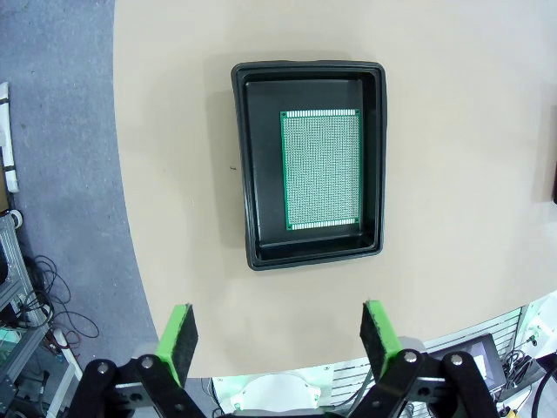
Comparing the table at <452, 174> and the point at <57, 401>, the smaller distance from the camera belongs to the table at <452, 174>.
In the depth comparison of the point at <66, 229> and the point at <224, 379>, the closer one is the point at <224, 379>.
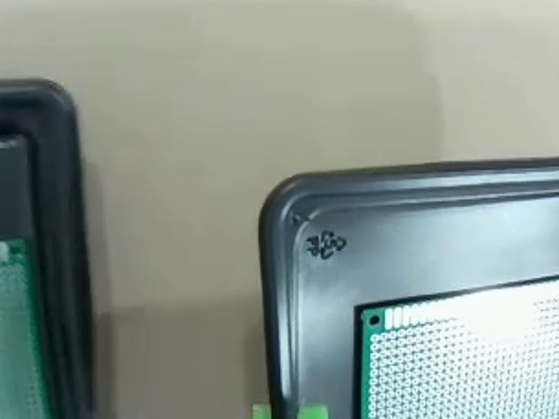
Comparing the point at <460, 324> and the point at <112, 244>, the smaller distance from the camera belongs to the point at <460, 324>.
